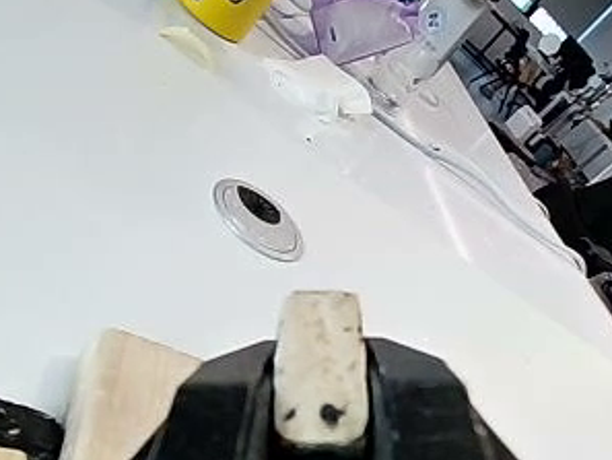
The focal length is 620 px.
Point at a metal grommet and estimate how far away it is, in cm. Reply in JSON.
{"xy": [250, 213], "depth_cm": 33.2}
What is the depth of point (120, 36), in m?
0.37
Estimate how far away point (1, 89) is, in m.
0.26
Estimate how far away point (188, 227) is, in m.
0.29
